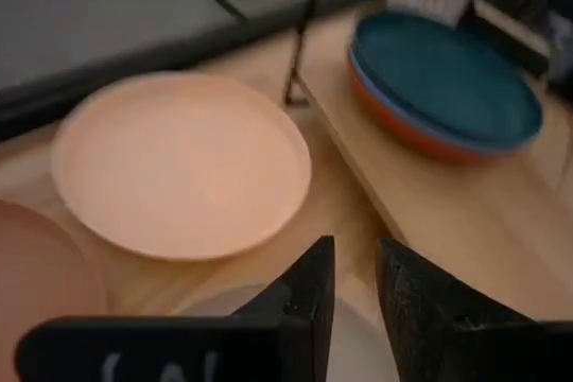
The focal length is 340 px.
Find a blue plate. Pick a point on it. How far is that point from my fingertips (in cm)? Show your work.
Where the fingertips would meet: pixel (360, 254), depth ≈ 11.0 cm
Blue plate: pixel (443, 74), depth ≈ 37.1 cm
Ahead = object depth − fingertip depth = 37.1 − 11.0 = 26.1 cm
Right of the fingertips ≈ 11.4 cm
Down from the fingertips ≈ -14.8 cm
Total distance = √(ahead² + right² + down²) = √(26.1² + 11.4² + (-14.8)²) = 32.1 cm
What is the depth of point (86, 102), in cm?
30.6
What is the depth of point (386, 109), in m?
0.290
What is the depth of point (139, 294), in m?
0.223
